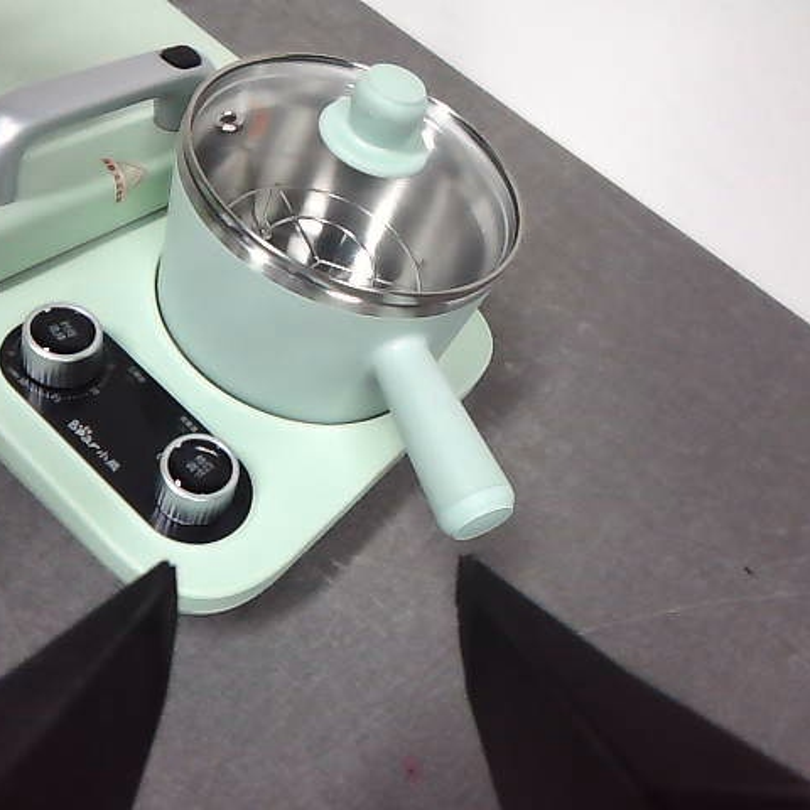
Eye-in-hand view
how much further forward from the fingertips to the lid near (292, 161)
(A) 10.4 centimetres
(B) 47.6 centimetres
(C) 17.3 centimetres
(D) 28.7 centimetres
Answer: D
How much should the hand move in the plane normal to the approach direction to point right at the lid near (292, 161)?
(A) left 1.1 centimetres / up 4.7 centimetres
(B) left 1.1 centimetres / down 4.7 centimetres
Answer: A
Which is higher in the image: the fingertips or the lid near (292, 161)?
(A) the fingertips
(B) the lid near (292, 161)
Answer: B
